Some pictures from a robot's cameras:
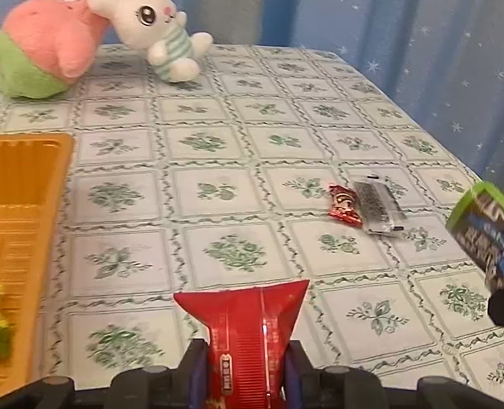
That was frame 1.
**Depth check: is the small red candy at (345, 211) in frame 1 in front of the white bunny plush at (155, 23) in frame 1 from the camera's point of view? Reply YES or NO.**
YES

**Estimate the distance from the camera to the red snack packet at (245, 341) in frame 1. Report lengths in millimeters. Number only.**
141

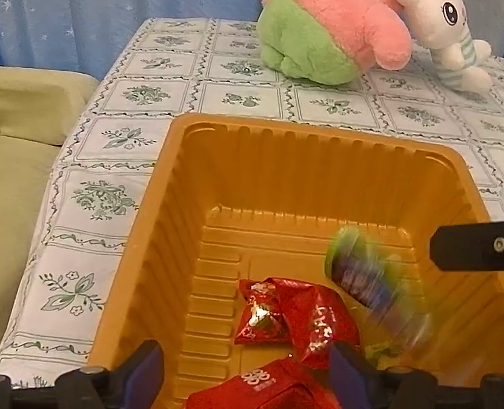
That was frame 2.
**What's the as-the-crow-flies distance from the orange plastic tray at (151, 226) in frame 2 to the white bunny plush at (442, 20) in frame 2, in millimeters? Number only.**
438

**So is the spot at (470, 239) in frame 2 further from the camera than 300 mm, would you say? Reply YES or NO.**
NO

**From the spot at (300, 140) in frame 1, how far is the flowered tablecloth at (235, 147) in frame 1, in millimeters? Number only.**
88

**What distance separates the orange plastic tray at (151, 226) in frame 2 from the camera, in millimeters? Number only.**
235

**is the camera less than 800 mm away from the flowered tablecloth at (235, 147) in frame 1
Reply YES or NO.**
YES

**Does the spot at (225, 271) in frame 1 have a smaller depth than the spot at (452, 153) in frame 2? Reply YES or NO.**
NO

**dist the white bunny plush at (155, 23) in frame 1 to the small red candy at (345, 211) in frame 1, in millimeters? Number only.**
367

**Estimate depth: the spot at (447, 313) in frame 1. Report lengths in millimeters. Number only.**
370

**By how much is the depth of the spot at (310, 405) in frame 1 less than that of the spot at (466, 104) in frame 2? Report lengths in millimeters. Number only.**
433

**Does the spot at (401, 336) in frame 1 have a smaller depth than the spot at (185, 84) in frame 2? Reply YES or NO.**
YES

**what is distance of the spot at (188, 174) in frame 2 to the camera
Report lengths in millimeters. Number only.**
303

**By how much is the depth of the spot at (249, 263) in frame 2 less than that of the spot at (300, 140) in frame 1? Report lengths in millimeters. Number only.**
255

